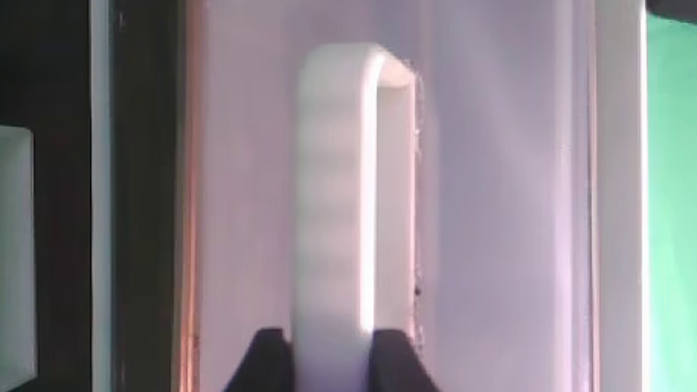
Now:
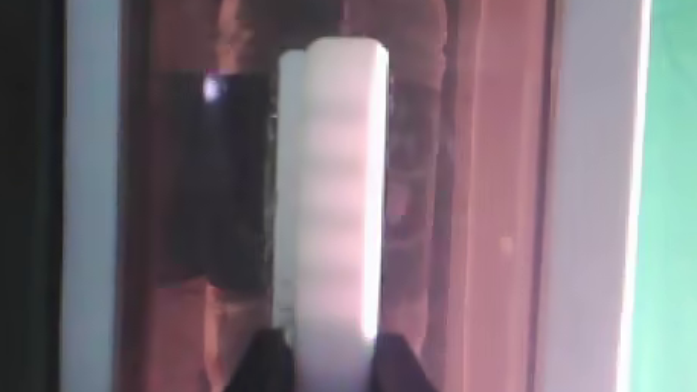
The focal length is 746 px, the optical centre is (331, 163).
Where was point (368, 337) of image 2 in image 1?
moved
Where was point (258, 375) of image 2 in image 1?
on the gripper
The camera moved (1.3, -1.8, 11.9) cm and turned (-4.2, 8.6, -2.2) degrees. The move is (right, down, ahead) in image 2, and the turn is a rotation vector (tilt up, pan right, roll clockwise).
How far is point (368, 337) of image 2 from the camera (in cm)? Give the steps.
In image 1: it moved, so can't triangulate
Depth by eye ≈ 10.1 cm
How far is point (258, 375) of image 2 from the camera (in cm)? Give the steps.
In image 1: it moves with the camera, so can't triangulate
Depth by eye ≈ 9.7 cm
